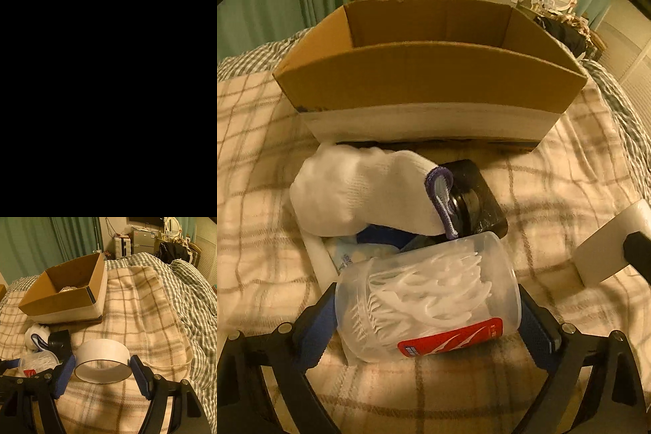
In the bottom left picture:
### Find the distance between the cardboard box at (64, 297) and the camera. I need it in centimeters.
16.9 cm

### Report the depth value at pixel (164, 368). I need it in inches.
6.0 in

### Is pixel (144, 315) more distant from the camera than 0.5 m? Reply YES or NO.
NO

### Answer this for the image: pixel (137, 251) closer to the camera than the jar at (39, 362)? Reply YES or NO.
NO

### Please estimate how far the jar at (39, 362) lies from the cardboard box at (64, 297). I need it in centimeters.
12.6 cm

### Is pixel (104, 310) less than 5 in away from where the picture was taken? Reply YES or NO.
NO

